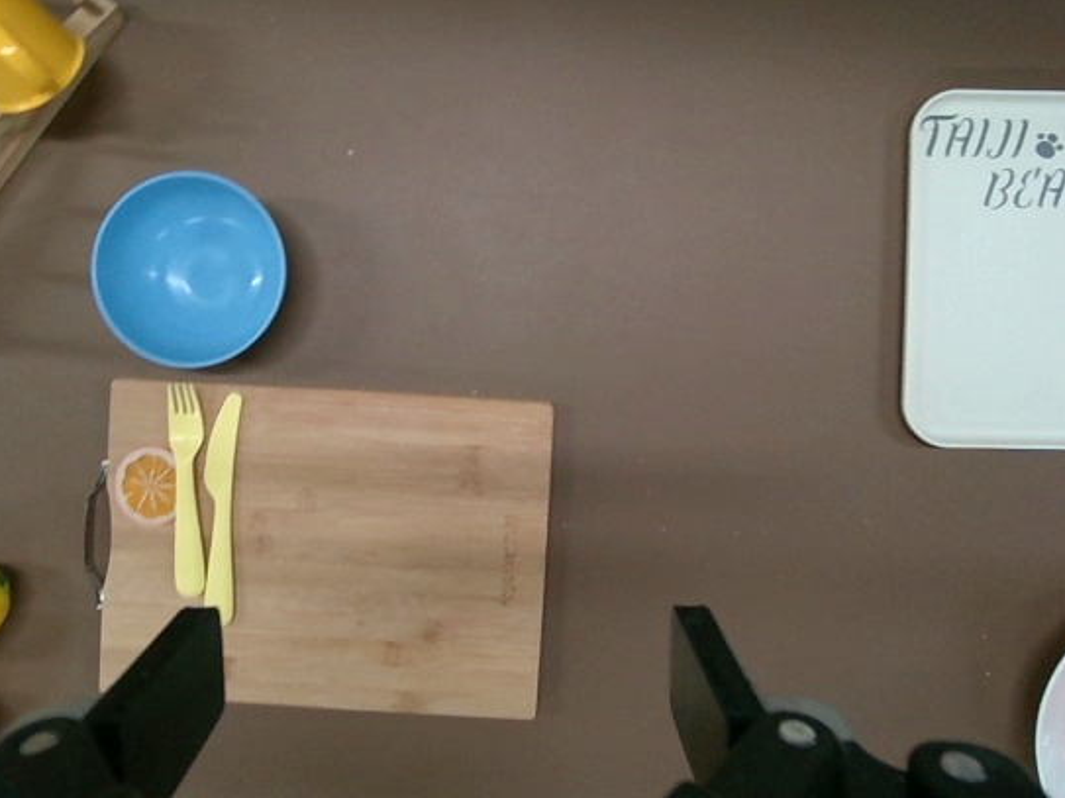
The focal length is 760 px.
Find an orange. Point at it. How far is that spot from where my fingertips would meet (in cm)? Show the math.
Where the fingertips would meet: at (448, 622), depth ≈ 16.4 cm
Orange: at (144, 493), depth ≈ 56.1 cm
Ahead = object depth - fingertip depth = 56.1 - 16.4 = 39.7 cm
Right of the fingertips ≈ -25.1 cm
Down from the fingertips ≈ 5.5 cm
Total distance = sqrt(ahead^2 + right^2 + down^2) = sqrt(39.7^2 + (-25.1)^2 + 5.5^2) = 47.3 cm
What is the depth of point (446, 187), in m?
0.572
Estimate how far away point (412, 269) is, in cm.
57.2
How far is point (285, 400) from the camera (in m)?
0.562
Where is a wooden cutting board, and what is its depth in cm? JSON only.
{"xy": [393, 512], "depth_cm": 56.2}
